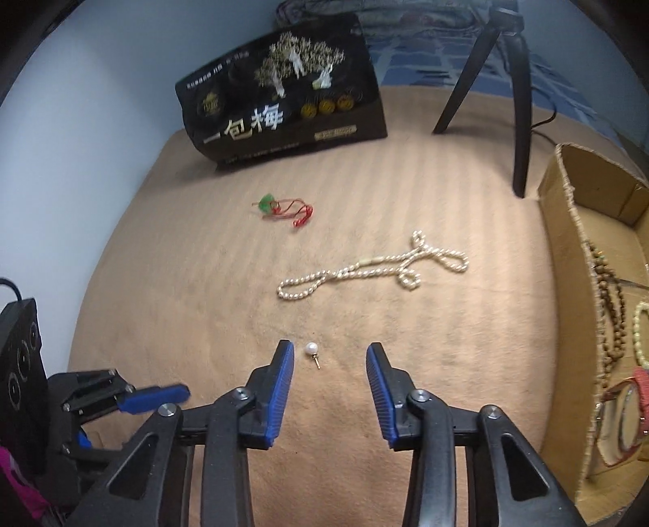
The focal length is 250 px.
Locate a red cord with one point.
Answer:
(284, 209)

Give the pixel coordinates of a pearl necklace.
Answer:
[373, 266]

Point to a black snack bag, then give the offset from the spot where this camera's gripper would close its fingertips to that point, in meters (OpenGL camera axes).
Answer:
(284, 110), offset (-0.046, 0.221, -0.090)

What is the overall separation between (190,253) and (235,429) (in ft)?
0.79

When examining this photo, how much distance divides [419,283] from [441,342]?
43mm

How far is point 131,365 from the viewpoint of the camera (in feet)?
0.71

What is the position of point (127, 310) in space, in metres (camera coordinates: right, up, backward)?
(-0.269, -0.039, -0.255)

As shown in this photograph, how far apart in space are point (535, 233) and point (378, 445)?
20.1 centimetres

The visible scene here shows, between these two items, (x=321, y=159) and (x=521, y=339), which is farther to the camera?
(x=321, y=159)

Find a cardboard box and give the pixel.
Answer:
(568, 251)

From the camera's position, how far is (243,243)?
0.759ft

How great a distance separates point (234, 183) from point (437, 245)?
249 millimetres

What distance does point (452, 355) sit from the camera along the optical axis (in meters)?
0.14

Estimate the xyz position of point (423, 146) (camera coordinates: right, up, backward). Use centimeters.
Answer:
(10.2, 14.3, -22.2)

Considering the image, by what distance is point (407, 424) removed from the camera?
66 millimetres

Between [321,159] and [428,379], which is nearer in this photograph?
[428,379]

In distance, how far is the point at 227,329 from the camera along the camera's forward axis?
19.5 centimetres

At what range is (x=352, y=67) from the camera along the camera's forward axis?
0.18 m

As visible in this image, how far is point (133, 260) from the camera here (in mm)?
295

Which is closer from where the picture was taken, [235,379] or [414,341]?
[414,341]

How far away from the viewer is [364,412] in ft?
0.46
